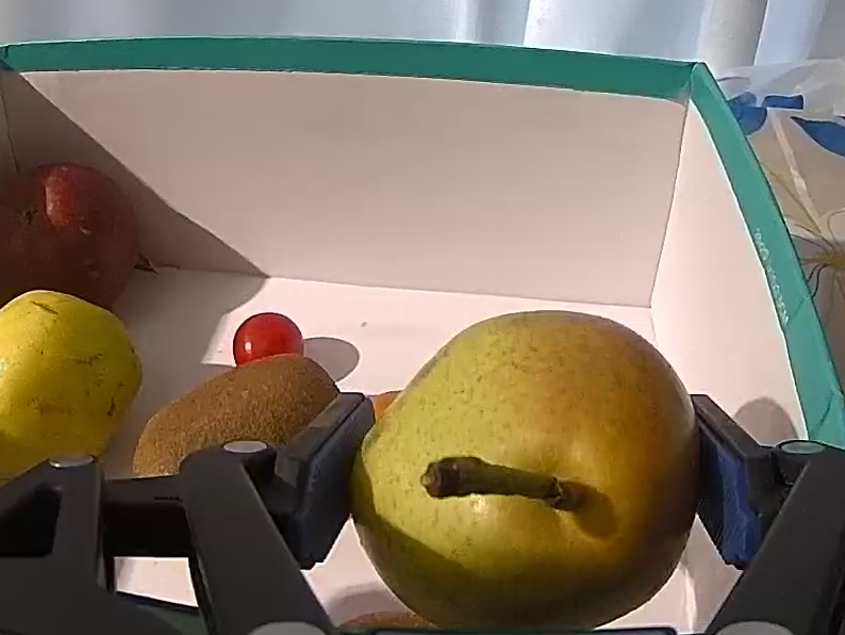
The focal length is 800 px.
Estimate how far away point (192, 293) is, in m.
0.314
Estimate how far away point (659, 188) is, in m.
0.290
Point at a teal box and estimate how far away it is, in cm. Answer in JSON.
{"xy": [779, 249], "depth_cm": 18.2}
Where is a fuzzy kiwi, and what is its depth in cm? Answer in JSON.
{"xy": [236, 409], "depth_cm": 21.8}
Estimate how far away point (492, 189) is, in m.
0.295
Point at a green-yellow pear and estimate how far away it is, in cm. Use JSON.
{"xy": [529, 462], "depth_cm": 9.9}
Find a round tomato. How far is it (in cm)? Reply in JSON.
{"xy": [265, 337], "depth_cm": 26.7}
